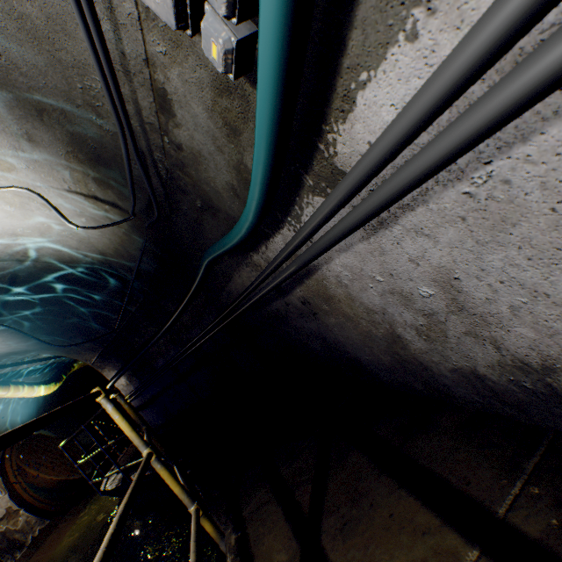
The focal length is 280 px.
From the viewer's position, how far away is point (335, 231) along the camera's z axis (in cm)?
107

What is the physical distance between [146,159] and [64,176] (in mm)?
1136

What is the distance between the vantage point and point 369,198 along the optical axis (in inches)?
33.2

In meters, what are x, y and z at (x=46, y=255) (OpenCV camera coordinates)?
(-3.38, -0.36, 4.04)

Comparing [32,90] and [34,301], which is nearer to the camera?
[32,90]

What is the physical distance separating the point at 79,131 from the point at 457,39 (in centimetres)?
259

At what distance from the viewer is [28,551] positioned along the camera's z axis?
24.4ft

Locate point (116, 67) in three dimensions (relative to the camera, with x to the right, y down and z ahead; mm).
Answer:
(-865, -1124, 1477)

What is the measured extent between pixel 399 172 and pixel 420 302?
62 centimetres

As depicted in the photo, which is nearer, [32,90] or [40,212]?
[32,90]

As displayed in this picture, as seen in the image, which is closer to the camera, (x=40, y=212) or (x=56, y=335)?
(x=40, y=212)

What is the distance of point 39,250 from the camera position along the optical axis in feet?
12.8

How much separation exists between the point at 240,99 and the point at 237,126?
140 mm

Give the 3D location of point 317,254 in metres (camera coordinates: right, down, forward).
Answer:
(0.17, -0.12, 1.28)

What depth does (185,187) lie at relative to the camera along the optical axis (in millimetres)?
2209

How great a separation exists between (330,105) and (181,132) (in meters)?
1.13

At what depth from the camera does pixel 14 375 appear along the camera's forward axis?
8219 mm

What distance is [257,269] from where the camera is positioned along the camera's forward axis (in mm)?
2312

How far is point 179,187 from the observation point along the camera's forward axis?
7.39 feet

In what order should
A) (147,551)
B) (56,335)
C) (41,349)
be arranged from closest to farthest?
(147,551) < (56,335) < (41,349)

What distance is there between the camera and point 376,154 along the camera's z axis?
2.31 feet

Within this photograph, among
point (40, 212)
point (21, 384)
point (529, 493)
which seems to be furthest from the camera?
point (21, 384)

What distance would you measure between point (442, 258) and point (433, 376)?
2.56ft
